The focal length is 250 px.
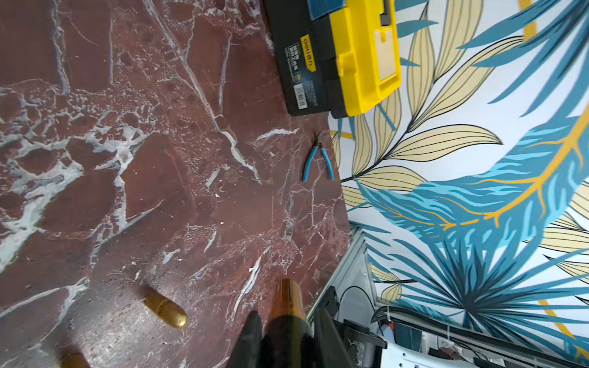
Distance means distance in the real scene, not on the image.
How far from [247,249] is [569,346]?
2.538 feet

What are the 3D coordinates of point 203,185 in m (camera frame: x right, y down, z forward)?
(-0.130, 0.001, 0.351)

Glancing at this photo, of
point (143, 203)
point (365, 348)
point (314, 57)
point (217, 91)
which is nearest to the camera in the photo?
point (143, 203)

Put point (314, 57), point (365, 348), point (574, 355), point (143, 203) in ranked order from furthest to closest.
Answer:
point (574, 355) → point (365, 348) → point (314, 57) → point (143, 203)

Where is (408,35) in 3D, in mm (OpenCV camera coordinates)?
(232, -284, 508)

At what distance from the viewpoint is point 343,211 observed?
0.696 m

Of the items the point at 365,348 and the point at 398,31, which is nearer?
the point at 365,348

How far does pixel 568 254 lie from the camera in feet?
1.686

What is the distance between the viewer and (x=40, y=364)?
0.222m

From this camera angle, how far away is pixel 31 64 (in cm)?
21.1

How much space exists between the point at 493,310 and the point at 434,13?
0.686m

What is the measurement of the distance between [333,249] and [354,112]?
0.366 m

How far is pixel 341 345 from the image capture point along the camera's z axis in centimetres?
7.6

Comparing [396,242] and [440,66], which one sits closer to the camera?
[440,66]

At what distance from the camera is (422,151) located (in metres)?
0.586

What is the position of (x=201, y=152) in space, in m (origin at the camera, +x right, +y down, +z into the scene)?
(-0.132, -0.042, 0.346)

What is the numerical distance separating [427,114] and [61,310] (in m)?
0.655

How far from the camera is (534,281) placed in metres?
0.573

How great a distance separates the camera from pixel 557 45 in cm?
40.3

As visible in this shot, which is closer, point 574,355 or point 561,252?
point 561,252

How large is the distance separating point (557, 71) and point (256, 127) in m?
0.503

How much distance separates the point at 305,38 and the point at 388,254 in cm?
62.9

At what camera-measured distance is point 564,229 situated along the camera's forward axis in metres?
0.500
